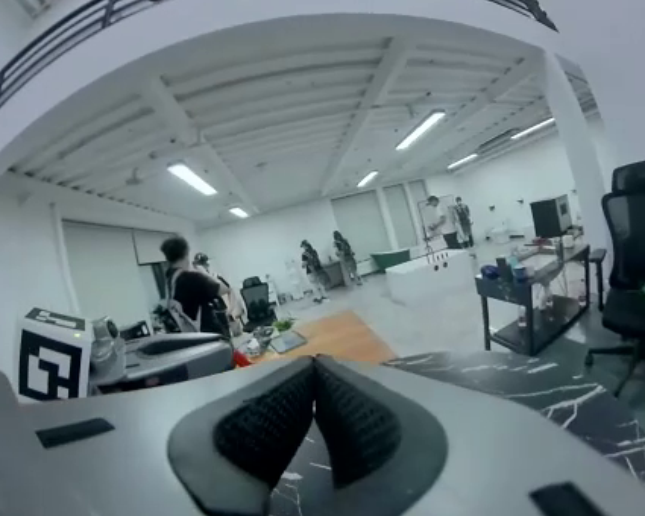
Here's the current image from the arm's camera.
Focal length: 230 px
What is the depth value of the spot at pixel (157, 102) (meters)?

The camera is 1.328 m from the spot at pixel (157, 102).

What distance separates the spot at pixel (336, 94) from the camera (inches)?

83.8 in from the camera.

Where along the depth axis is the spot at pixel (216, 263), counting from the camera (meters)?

Approximately 4.879 m.

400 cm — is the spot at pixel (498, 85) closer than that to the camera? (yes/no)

Yes.

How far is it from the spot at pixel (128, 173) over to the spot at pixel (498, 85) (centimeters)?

About 505.8 cm.

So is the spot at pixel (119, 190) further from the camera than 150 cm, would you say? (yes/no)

Yes.

